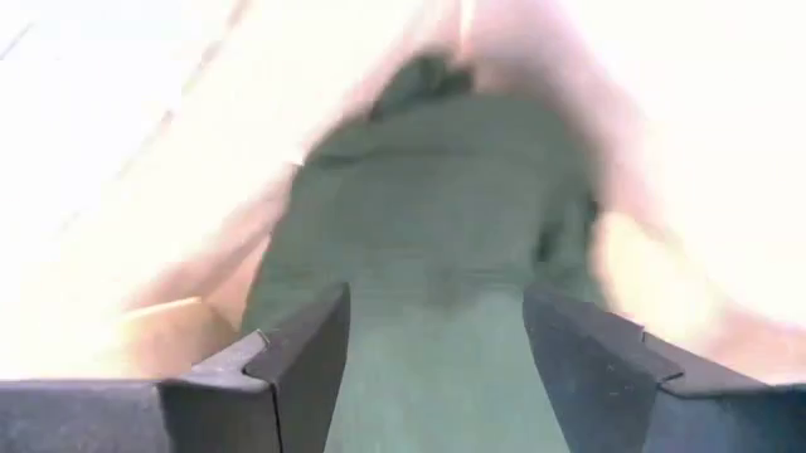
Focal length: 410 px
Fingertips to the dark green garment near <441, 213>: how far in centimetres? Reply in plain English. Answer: Close to 14.9 centimetres.
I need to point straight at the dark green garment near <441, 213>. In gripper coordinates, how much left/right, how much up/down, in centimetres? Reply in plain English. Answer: Move 1.2 centimetres right and 2.2 centimetres down.
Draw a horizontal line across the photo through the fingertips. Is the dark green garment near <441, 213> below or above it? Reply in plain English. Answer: The dark green garment near <441, 213> appears above the fingertips in the photo.
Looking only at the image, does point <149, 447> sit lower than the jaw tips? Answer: Yes.
